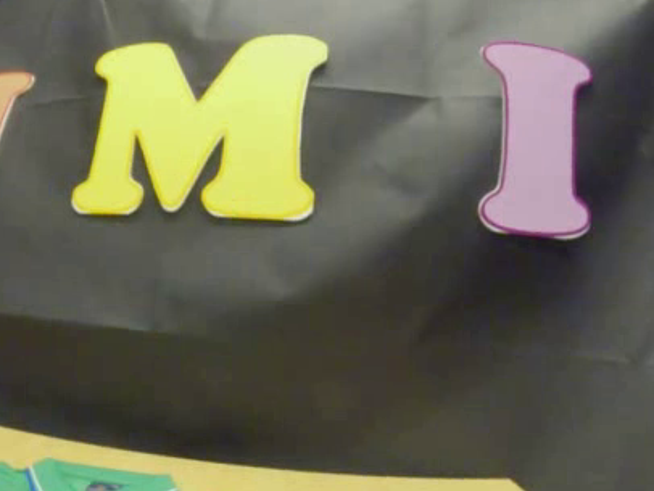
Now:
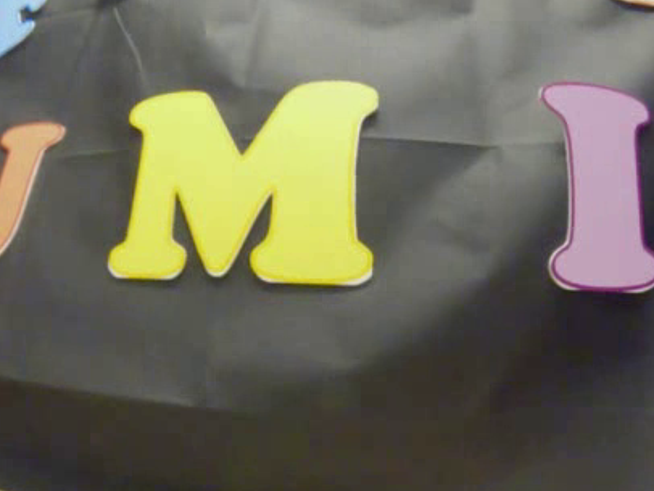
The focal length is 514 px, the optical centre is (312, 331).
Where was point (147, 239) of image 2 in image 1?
[107, 177]
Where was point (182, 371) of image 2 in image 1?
[136, 300]
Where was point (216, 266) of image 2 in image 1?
[170, 202]
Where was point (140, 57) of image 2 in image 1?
[108, 11]
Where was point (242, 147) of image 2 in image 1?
[198, 94]
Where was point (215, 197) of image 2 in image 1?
[170, 139]
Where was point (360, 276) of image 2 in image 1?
[301, 212]
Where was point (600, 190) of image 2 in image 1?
[534, 142]
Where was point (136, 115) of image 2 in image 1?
[101, 64]
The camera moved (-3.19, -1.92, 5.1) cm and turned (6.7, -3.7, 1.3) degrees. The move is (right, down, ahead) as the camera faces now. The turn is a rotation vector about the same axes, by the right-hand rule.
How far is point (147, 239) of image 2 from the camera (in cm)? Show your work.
Same point in image 1: (107, 177)
Lens distortion: too large to triangulate
Estimated depth ~ 63.5 cm
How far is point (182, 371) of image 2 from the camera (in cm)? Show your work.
Same point in image 1: (136, 300)
Lens distortion: too large to triangulate
Estimated depth ~ 60.9 cm
